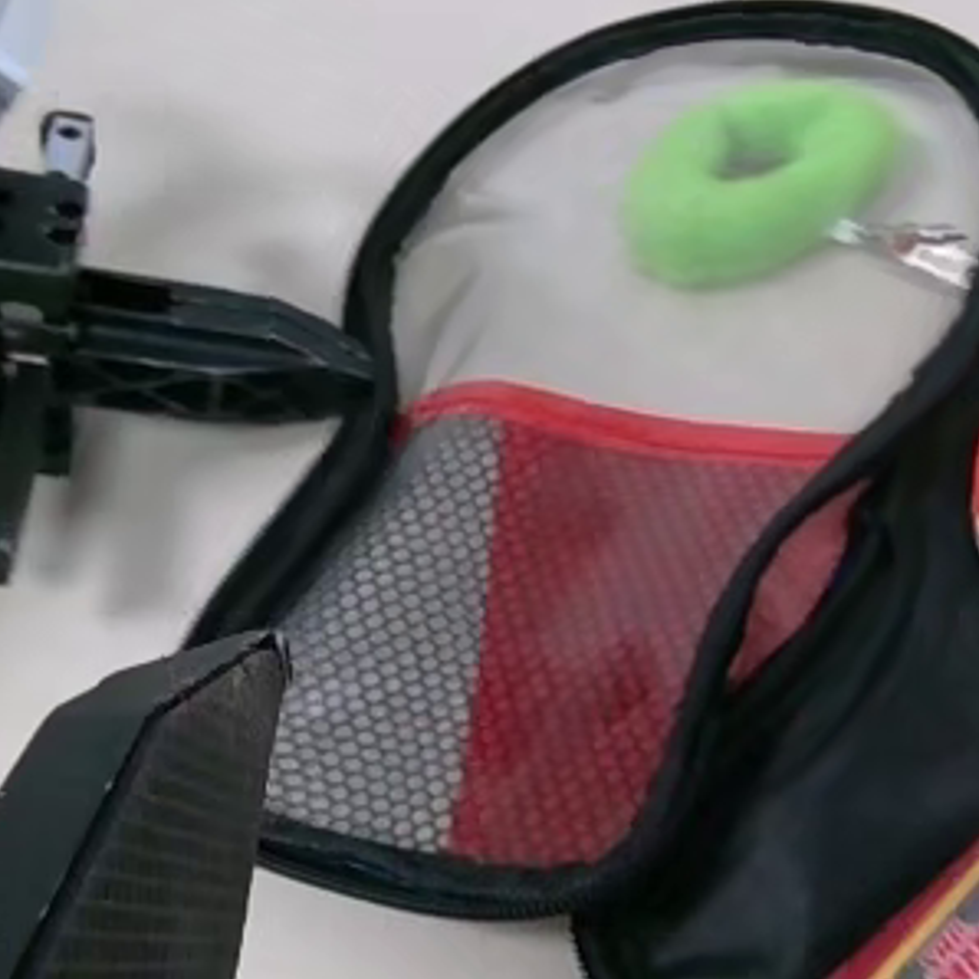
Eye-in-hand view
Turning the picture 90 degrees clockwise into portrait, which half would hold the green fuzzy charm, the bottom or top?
bottom
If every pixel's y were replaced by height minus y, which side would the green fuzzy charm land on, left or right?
right
